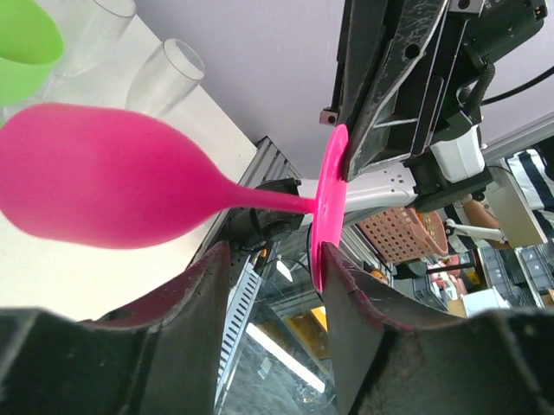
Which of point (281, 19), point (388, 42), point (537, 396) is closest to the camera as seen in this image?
point (537, 396)

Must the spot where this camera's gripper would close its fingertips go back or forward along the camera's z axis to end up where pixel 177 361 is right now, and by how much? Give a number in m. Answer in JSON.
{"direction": "back", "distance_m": 0.076}

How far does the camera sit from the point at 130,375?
0.057 meters

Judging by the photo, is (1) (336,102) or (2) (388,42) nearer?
(2) (388,42)

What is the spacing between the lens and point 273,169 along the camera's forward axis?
78.7 centimetres

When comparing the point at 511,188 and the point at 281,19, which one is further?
the point at 511,188

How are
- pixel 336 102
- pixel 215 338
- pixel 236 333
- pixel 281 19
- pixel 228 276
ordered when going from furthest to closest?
pixel 281 19
pixel 236 333
pixel 336 102
pixel 228 276
pixel 215 338

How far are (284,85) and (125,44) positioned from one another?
31.9cm

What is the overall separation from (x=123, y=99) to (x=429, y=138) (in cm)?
49.4

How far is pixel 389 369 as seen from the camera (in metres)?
0.060

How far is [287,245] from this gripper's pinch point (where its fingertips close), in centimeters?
55.9

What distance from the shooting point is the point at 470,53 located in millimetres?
253

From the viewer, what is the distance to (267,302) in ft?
1.933

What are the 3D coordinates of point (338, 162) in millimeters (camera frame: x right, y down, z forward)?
(28, -22, 162)

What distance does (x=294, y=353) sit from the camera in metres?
0.587

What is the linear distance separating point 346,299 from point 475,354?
5.6cm

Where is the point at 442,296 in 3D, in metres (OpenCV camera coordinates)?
(1.758, 0.948, 3.603)

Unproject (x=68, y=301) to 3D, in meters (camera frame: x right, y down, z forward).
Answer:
(-0.231, 0.102, 0.365)

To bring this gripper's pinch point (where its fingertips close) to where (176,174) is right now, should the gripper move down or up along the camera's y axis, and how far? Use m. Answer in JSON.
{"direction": "up", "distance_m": 0.034}

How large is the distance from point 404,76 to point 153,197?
143 millimetres

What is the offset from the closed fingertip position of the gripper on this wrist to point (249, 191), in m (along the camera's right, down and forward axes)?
(-0.012, -0.027, 0.013)

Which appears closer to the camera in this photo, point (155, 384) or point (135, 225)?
point (155, 384)

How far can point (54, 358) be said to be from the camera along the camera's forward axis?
0.039 m

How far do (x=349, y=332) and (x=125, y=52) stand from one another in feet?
2.160

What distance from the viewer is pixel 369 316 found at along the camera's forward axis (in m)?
0.072

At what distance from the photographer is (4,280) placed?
1.087 ft
